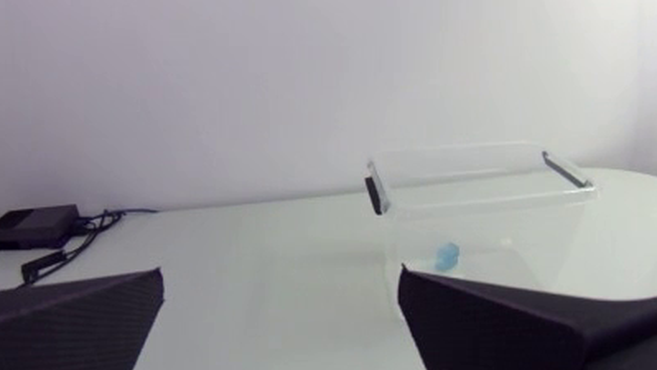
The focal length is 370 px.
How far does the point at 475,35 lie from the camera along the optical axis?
71.7cm

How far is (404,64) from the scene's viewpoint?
0.73 m

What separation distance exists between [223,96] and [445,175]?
17.69 inches

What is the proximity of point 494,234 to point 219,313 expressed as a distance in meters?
0.37

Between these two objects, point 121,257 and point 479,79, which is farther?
point 479,79

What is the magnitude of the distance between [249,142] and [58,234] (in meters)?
0.47

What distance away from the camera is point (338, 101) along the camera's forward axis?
2.441 ft

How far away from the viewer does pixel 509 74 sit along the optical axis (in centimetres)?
76.2

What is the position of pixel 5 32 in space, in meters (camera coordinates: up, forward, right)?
(0.357, 0.558, -0.721)

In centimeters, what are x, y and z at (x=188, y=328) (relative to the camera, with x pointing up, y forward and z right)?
(-19.5, 45.0, -18.4)

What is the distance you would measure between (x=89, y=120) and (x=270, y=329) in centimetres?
59.9

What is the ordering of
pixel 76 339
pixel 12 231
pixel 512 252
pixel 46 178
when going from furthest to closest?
pixel 46 178 → pixel 12 231 → pixel 512 252 → pixel 76 339

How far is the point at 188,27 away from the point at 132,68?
14.5 centimetres

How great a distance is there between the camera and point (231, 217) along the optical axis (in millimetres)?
745

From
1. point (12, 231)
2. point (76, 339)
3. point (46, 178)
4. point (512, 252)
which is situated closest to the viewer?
point (76, 339)

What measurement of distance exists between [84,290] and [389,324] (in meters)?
0.44

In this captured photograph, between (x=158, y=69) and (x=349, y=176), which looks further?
(x=349, y=176)

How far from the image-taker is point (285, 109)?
0.74 metres

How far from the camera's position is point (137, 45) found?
63.8 centimetres

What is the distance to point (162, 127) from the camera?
2.346 ft

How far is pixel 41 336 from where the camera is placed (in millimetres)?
46

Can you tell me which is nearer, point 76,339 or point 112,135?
point 76,339

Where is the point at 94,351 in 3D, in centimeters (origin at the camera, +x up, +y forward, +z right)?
(-3.5, 6.1, -4.7)
